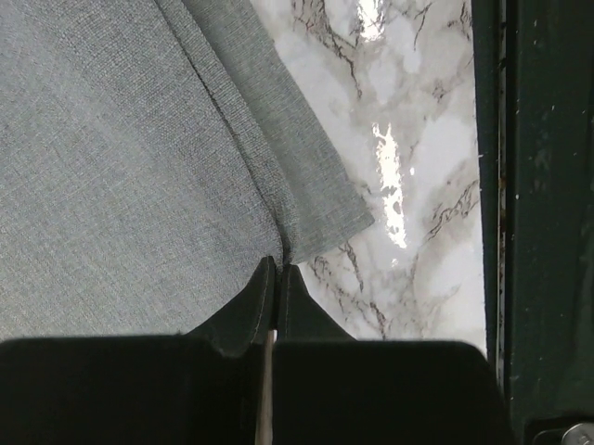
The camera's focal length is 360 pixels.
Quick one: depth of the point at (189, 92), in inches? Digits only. 6.7
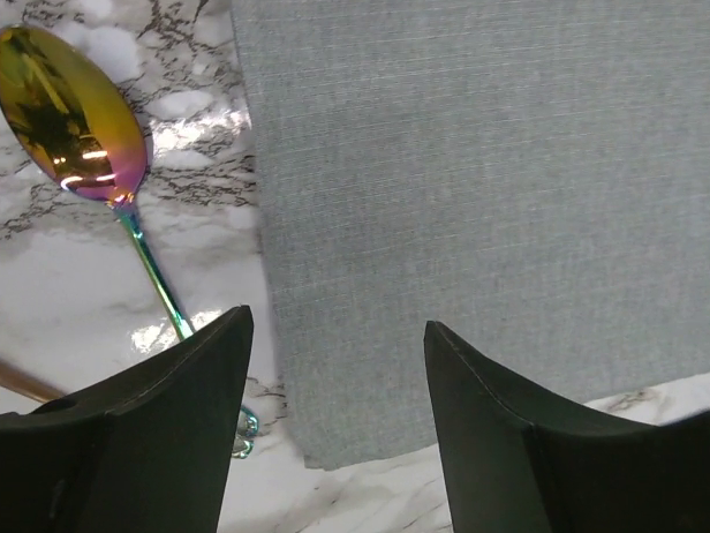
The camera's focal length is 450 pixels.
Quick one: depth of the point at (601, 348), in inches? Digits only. 10.6
